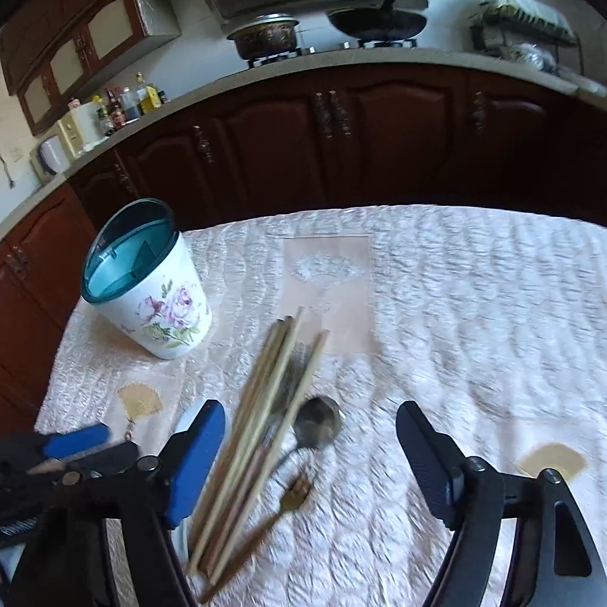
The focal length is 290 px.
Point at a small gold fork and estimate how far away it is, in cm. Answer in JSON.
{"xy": [298, 491], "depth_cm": 18.8}
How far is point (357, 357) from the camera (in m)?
0.247
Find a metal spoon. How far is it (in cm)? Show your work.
Position in the image: (316, 427)
Edge pixels: (293, 430), (327, 445)
Size in the image = √((327 - 293)² + (445 - 430)²) = 37 px
True size ≈ 2.8 cm
Depth = focal length × true size / size in the image = 290 × 2.8 / 37 = 21.9 cm
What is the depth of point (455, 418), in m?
0.191
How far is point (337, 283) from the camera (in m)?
0.296
